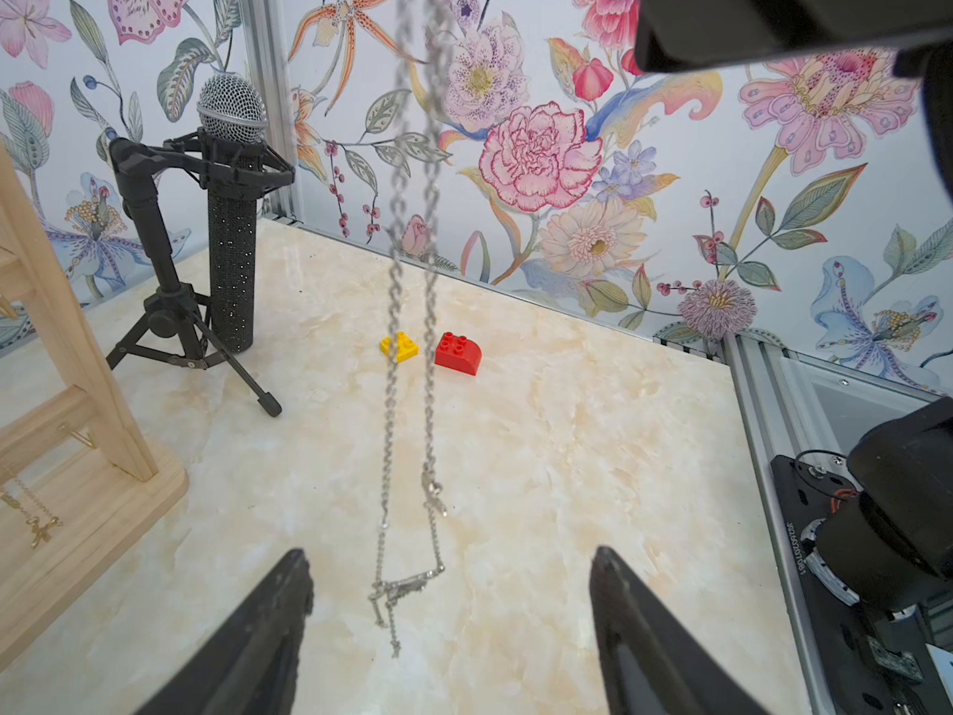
Would moving the gripper 120 mm in its pointing direction leave it still before the stand at x=172, y=316? Answer yes or no.
yes
The stand at x=172, y=316: left or right of the hand?
Left.
